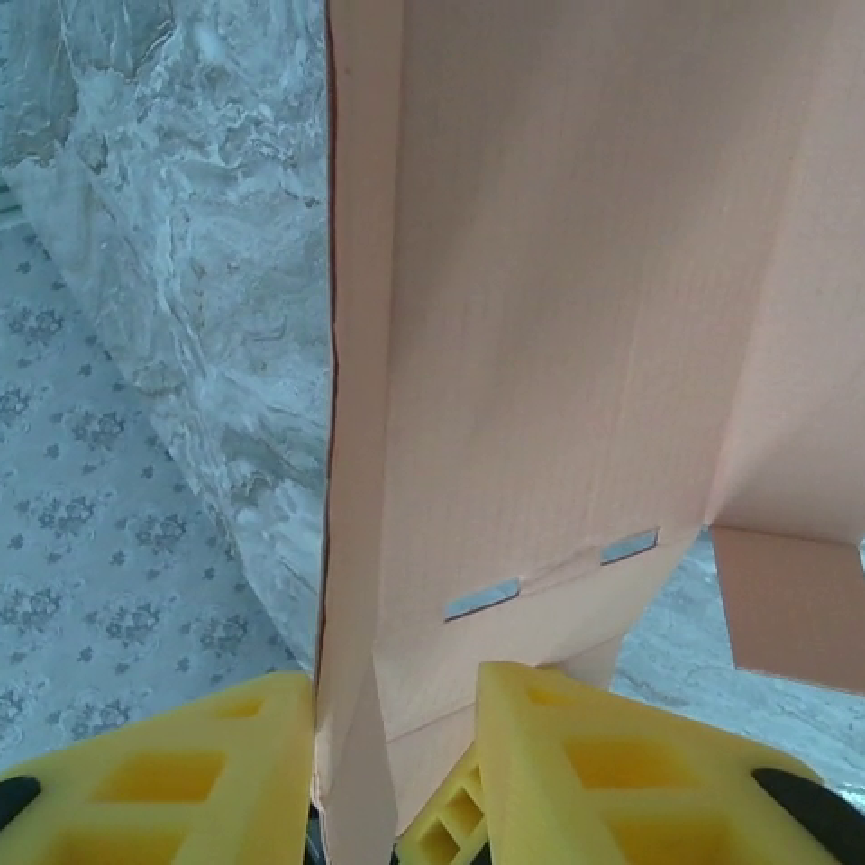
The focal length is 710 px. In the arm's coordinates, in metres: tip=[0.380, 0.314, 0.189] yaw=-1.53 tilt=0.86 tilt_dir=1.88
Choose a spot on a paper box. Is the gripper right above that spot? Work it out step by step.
Paper box: at (763, 359)
Spot straight below the gripper: (793, 365)
Offset right in the image ≈ -0.006 m
Offset up in the image ≈ 0.000 m
Image right, in the arm's axes = (cos(yaw), sin(yaw)) = (cos(-1.53), sin(-1.53)) = (0.041, -0.999)
Image up, in the arm's axes = (-sin(yaw), cos(yaw)) = (0.999, 0.041)
Move = offset right * image right + offset up * image up = -0.006 * (0.041, -0.999) + 0.000 * (0.999, 0.041) = (0.000, 0.006) m
New position = tip + move = (0.380, 0.314) + (0.000, 0.006) = (0.380, 0.320) m
Distance to move = sqrt(0.000^2 + 0.006^2) = 0.006 m
Lined up (within 0.02 m)? 0.006 < 0.02, so yes
